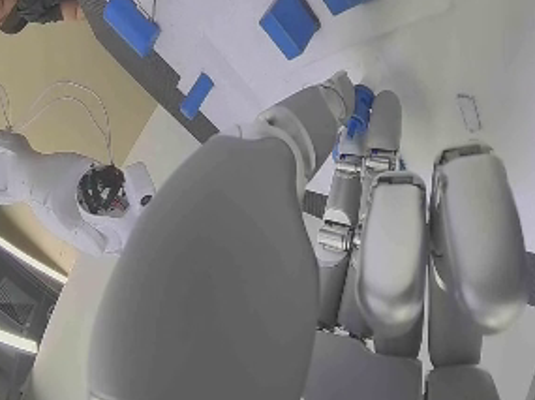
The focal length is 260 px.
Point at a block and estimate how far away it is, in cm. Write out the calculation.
Position in the image: (288, 21)
Edge pixels: (274, 2), (307, 43)
Span in the image = √((307 − 274)² + (43 − 2)²) = 53 px
Real span ≈ 2.0 cm
Depth = focal length × real span / span in the image = 260 × 2.0 / 53 = 9.8 cm
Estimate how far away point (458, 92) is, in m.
0.095
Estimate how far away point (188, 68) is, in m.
0.244
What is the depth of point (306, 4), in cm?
10.2
